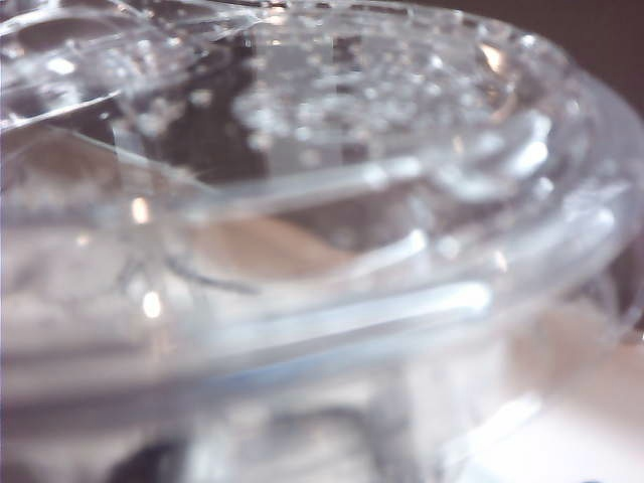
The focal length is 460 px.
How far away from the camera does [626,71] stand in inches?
11.82

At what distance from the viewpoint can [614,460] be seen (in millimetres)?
330

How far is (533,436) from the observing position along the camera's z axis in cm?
34.9

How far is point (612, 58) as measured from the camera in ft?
0.984
